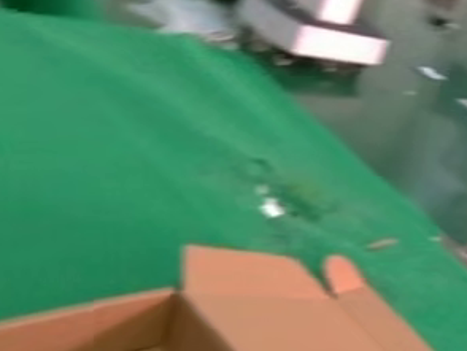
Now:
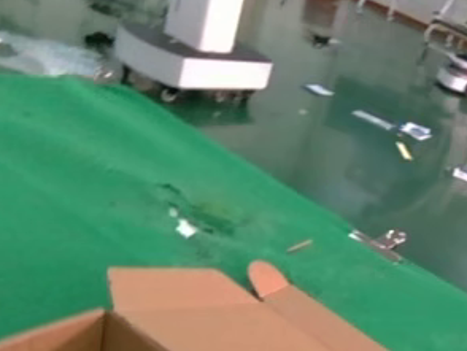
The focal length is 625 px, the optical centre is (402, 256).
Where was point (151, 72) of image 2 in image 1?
[271, 34]
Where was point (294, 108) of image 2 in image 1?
[402, 88]
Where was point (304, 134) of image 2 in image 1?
[407, 115]
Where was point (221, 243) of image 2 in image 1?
[303, 229]
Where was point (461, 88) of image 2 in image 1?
out of view
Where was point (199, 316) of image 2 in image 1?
[267, 308]
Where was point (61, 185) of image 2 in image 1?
[159, 146]
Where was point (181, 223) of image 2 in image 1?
[268, 202]
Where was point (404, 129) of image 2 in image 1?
out of view
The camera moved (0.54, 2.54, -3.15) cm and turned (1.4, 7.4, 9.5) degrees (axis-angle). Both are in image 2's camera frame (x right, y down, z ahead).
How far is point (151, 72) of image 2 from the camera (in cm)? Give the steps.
Same point in image 1: (271, 34)
Lens distortion: small
With the camera's turn undone = (271, 34) rotated by (-1.4, -7.4, -9.5) degrees = (150, 75)
Shift in y = 75 - 72 = 3 px, too small to triangulate
Depth ≈ 294.3 cm
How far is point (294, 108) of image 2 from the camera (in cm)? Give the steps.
Same point in image 1: (402, 88)
Lens distortion: small
With the camera's turn undone = (402, 88) rotated by (-1.4, -7.4, -9.5) degrees = (295, 111)
Shift in y = 111 - 108 = 3 px, too small to triangulate
Depth ≈ 370.3 cm
